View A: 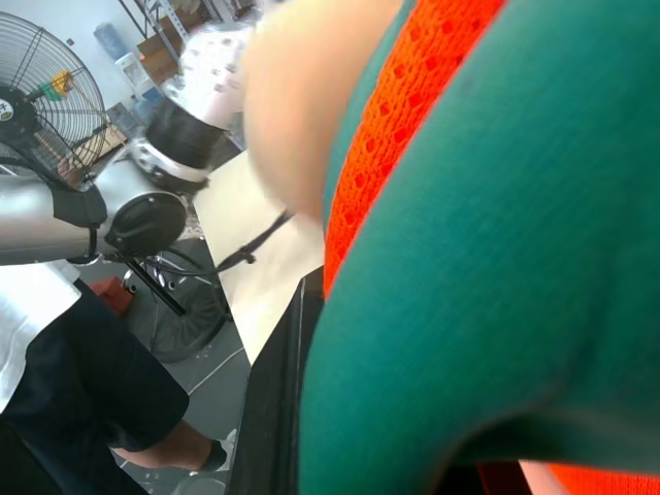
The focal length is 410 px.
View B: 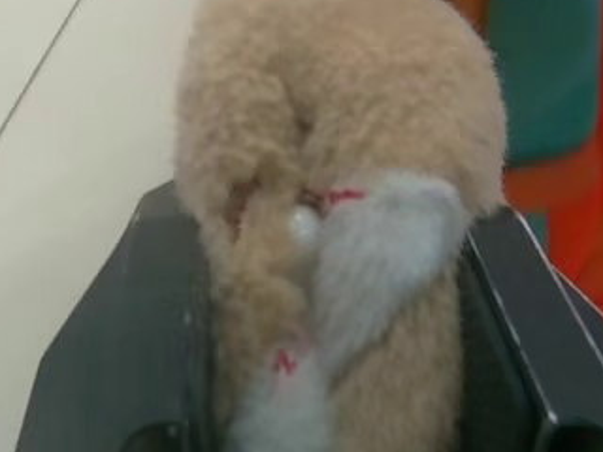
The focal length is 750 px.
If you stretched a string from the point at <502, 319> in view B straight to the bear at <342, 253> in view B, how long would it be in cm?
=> approx 1.4 centimetres
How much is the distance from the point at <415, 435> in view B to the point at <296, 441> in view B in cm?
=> I get 1.0 centimetres.
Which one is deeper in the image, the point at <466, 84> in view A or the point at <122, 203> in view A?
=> The point at <122, 203> in view A is the more distant one.
